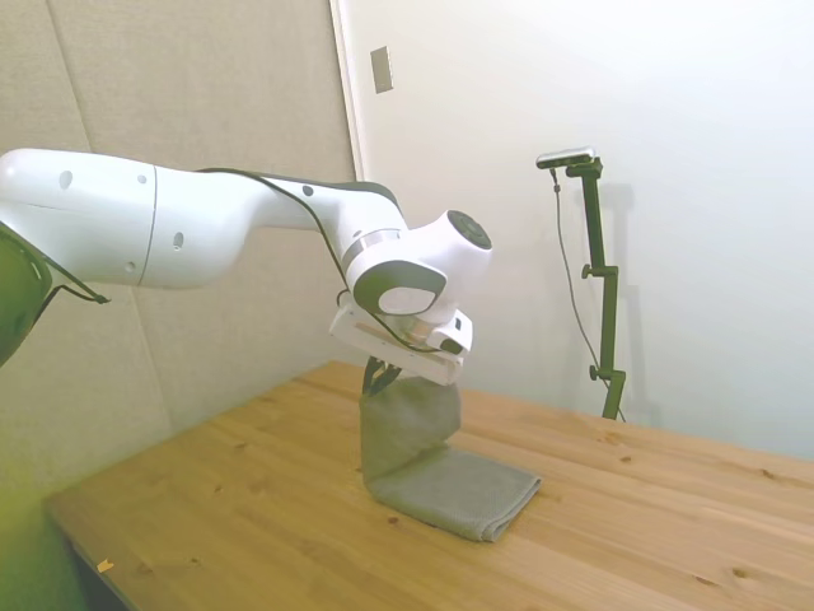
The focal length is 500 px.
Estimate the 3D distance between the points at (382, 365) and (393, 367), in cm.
1.8
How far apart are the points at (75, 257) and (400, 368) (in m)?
0.462
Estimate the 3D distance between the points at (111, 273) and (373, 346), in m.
0.380
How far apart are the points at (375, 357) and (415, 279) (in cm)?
22.6
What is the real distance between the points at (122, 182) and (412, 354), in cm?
43.5
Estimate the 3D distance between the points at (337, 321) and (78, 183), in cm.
37.8
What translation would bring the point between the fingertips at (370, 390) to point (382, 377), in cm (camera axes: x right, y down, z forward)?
2.1, -2.7, -4.0
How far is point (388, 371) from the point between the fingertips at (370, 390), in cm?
7.1
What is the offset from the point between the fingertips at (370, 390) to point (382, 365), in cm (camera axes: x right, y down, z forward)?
2.1, -4.6, -5.6
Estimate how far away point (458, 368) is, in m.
0.715
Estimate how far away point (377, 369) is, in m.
0.762
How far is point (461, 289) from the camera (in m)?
0.611
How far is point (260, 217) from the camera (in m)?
0.548
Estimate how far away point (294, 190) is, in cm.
56.1
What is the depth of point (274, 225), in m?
0.580
